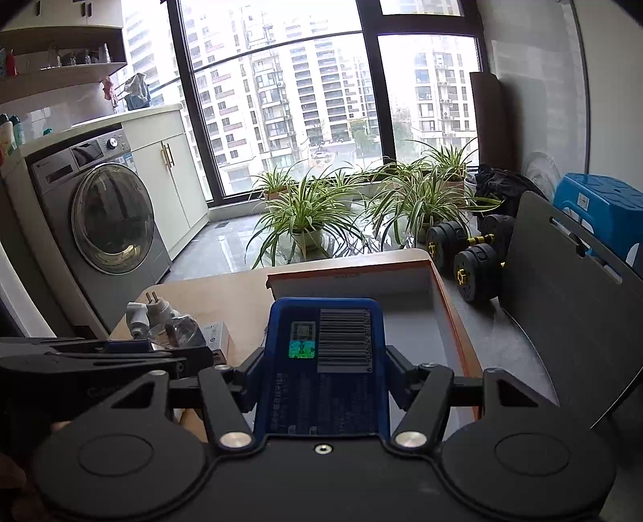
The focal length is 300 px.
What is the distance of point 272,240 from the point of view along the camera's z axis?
1.232 meters

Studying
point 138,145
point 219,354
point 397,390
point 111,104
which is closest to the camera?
point 397,390

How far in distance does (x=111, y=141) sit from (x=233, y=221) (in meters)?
1.040

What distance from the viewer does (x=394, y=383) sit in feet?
0.354

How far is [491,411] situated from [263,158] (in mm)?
2006

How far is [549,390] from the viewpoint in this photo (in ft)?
1.829

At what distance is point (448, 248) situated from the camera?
0.973m

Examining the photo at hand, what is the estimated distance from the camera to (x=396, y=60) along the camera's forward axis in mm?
1385

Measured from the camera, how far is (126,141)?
3.538 ft

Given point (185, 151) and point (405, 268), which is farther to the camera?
point (185, 151)

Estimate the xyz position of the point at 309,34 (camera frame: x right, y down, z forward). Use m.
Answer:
(-0.087, -1.483, 1.338)

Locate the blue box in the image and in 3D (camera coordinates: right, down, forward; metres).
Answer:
(324, 361), at (0.000, 0.032, 0.119)

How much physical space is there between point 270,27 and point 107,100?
118.8 cm

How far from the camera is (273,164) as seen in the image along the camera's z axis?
184.1cm

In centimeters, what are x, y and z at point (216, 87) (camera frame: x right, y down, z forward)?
(-70.0, -126.5, 155.7)

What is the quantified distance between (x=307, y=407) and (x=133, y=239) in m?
1.353

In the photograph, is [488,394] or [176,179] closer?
[488,394]

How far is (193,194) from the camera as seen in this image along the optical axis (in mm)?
1763
